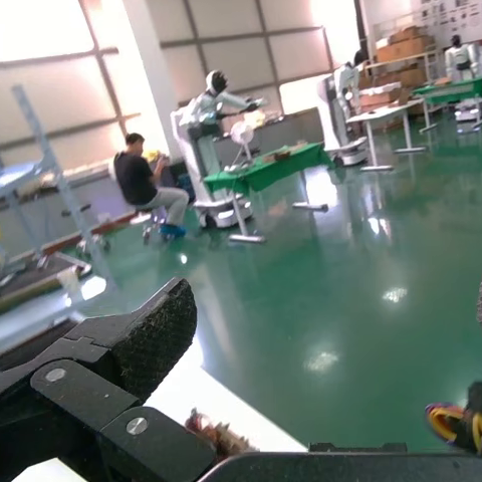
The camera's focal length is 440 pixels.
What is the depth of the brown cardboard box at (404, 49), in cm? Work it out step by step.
Actual size ≈ 87.7 cm
Edges: (378, 56), (432, 42)
Size in pixels = √((432 - 378)² + (56 - 42)²) = 56 px
Distance = focal length × actual size / size in pixels = 440 × 87.7 / 56 = 689.1 cm
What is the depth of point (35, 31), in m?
4.664
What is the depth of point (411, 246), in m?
3.018
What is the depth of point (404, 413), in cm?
170.4
